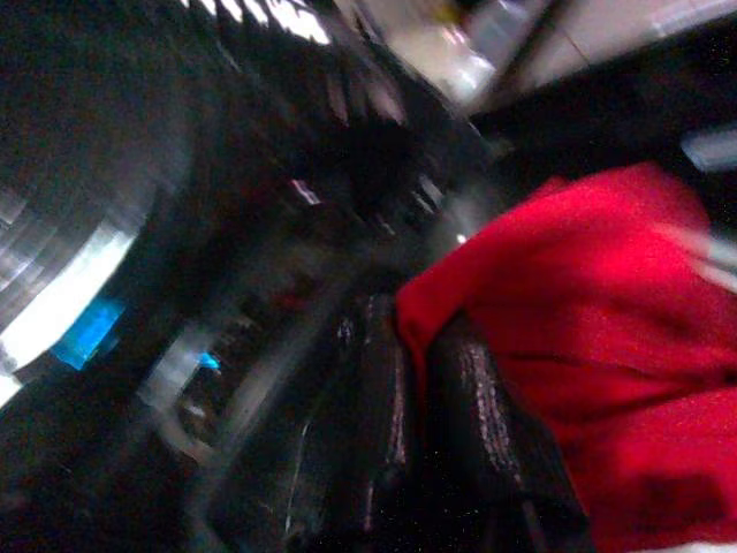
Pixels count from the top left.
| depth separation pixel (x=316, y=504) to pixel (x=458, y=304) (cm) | 2.0 |
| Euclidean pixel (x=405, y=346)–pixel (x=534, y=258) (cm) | 3.4 |
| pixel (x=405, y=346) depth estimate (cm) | 7.3 |
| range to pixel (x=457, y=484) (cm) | 6.1 |
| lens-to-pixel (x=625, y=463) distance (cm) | 9.6 |
